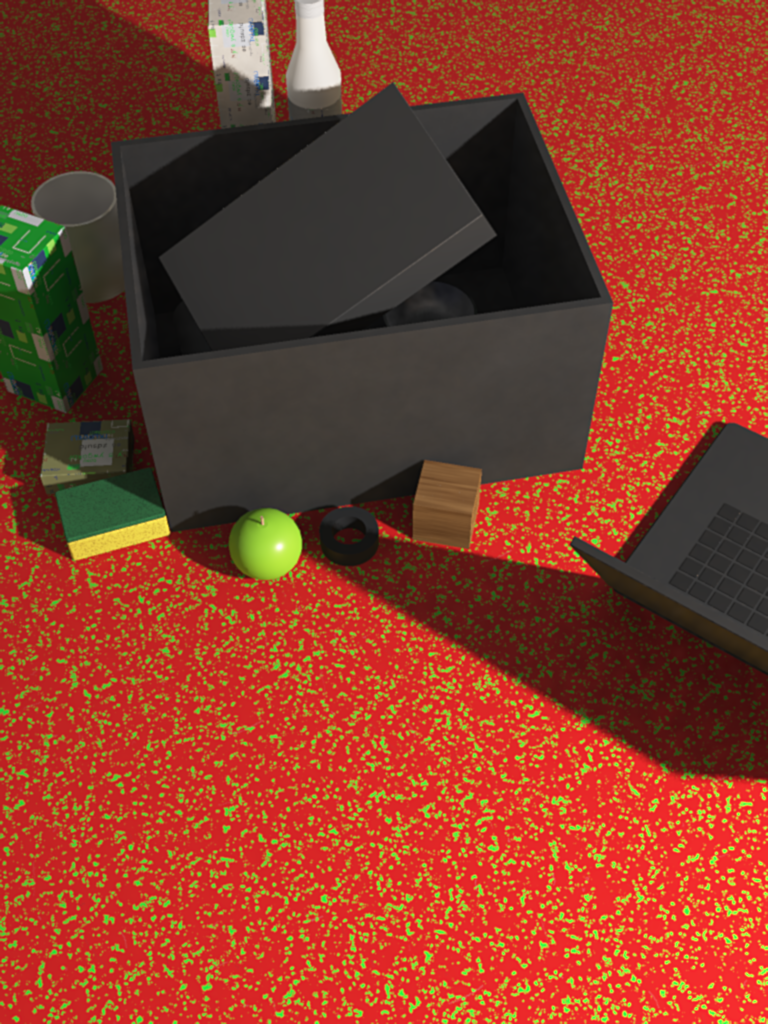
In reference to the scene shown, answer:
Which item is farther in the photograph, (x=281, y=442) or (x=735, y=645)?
(x=281, y=442)

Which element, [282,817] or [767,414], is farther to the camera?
[767,414]

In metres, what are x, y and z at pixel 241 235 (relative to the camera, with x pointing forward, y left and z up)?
(1.126, 0.126, 0.244)

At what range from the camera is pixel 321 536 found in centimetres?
117.1

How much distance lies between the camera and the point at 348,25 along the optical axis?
67.17 inches

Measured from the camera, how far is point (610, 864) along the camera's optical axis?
1.000m

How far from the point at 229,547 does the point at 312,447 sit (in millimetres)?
117

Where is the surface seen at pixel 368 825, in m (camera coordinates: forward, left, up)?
(1.021, 0.012, -0.251)

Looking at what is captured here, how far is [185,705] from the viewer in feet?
3.569

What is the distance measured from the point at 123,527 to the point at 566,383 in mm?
421

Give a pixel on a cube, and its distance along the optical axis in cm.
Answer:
(446, 504), 114.9 cm

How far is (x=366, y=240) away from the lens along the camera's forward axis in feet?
3.569

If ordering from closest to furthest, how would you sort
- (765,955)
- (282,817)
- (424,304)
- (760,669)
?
1. (765,955)
2. (282,817)
3. (760,669)
4. (424,304)

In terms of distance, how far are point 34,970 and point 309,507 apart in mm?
470

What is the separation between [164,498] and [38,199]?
0.400 m

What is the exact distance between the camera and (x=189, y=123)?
1.579 m

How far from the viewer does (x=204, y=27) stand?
5.596 ft

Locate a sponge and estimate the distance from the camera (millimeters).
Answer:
[111, 513], 1170 millimeters

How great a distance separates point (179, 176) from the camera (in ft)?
4.061
